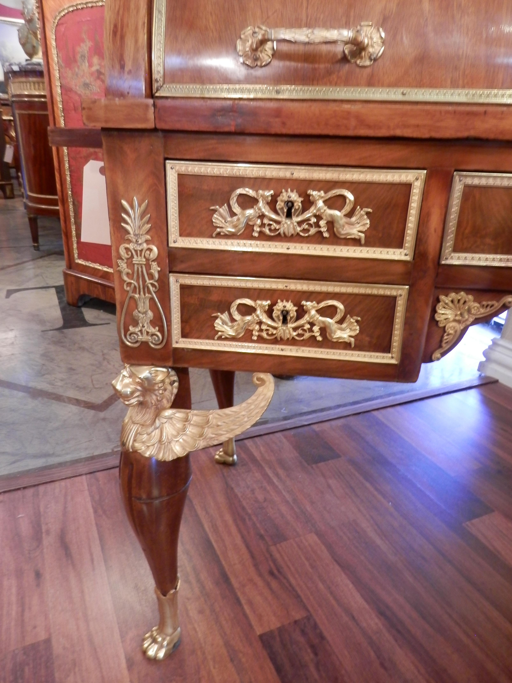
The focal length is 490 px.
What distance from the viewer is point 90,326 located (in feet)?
6.74

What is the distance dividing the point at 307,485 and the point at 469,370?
928mm

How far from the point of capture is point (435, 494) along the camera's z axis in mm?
1124

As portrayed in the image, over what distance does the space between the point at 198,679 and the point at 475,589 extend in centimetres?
51

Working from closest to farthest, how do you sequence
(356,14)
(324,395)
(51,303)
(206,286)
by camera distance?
(356,14) → (206,286) → (324,395) → (51,303)

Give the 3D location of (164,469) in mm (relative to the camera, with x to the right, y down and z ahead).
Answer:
(-118, 165, 629)

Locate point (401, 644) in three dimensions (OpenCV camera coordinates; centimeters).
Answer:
(23, 49, 78)

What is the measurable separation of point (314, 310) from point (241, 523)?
24.8 inches

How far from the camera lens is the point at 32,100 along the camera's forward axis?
2.65m

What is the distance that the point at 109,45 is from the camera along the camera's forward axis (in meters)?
0.47

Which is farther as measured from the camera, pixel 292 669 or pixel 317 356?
pixel 292 669

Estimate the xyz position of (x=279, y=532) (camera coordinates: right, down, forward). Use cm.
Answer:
(5, 39, 100)

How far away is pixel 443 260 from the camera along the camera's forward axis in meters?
0.53

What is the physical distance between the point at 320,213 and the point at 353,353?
0.56 feet

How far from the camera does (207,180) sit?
1.69 feet

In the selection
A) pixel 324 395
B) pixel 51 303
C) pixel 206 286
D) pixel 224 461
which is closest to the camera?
pixel 206 286

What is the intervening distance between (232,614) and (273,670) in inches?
4.5

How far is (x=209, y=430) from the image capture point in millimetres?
625

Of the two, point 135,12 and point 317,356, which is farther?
point 317,356

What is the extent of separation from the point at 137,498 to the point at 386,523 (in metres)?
0.61

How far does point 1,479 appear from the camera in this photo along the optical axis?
1.11m

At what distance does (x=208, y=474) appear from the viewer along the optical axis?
1.17 m

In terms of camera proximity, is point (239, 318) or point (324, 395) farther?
point (324, 395)
